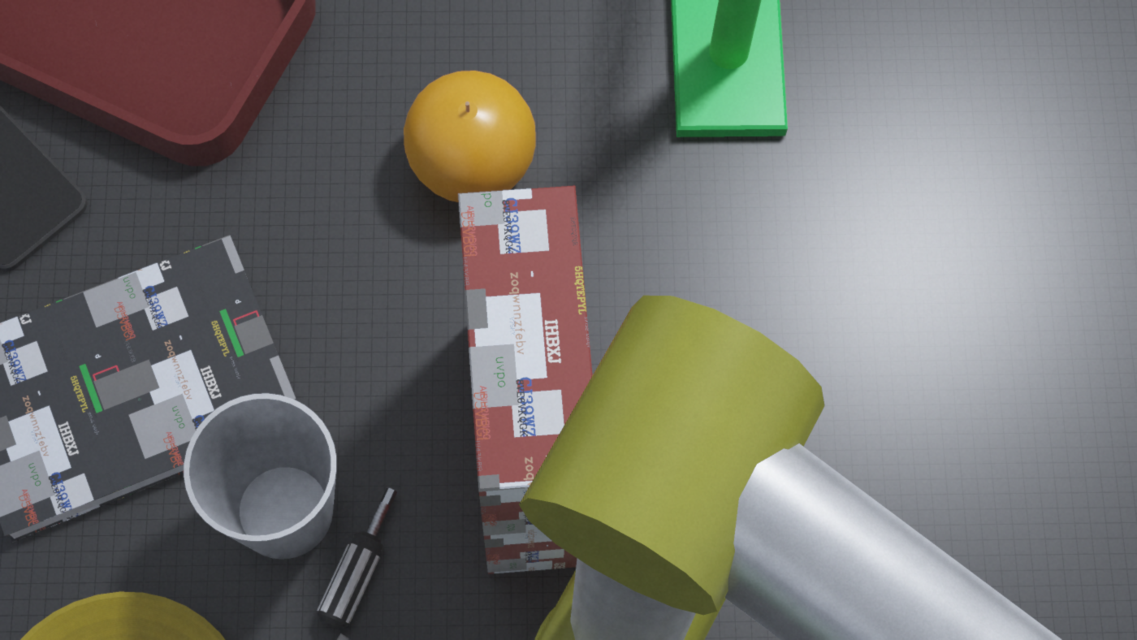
what is distance of the cup at x=264, y=474 to the camera
(A) 1.152 m
(B) 3.627 m
(C) 6.437 m
(D) 2.044 m
A
Compare the box at x=521, y=354 with the screwdriver at x=354, y=570: which one is closer to the camera?
(A) the screwdriver
(B) the box
B
Estimate how far the box at x=521, y=354 lies from the book at x=124, y=383 in the physical scene.
(A) 0.313 m
(B) 0.638 m
A
How far away does the book at x=124, y=383 sit from the point where this was shot?
(A) 1.155 m
(B) 1.925 m
(C) 0.693 m
A
I'm trying to tell which is farther from the camera, the point at x=201, y=124 or the point at x=761, y=400.
(A) the point at x=761, y=400
(B) the point at x=201, y=124
B
Is the gap between the camera and the point at x=127, y=307 smaller than 0.5 m?
(A) No
(B) Yes
A
